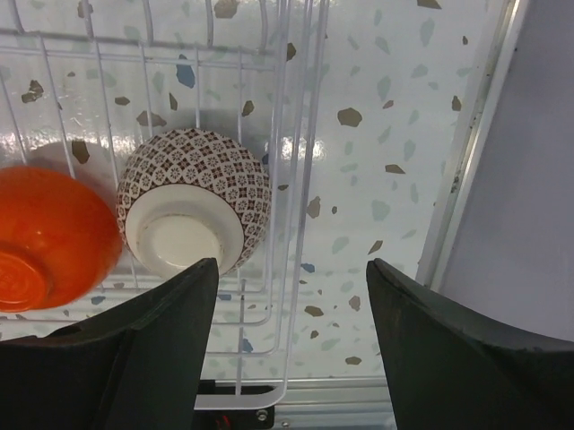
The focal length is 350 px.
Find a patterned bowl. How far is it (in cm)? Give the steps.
Pixel: (194, 199)
Edges: (117, 207), (270, 197)
Size in pixels = √((270 - 117)² + (207 - 197)²) = 153 px
Physical size ≈ 10.1 cm
Distance from the camera = focal length × physical size / size in pixels = 350 × 10.1 / 153 = 23.1 cm
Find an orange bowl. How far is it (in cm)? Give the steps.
Pixel: (60, 242)
Edges: (60, 174), (60, 305)
Size in pixels = 305 - 174 = 131 px
Physical size ≈ 9.3 cm
Distance from the camera = focal length × physical size / size in pixels = 350 × 9.3 / 131 = 24.8 cm
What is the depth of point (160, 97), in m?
0.254
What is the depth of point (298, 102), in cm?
26.2
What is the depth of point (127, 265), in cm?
32.1
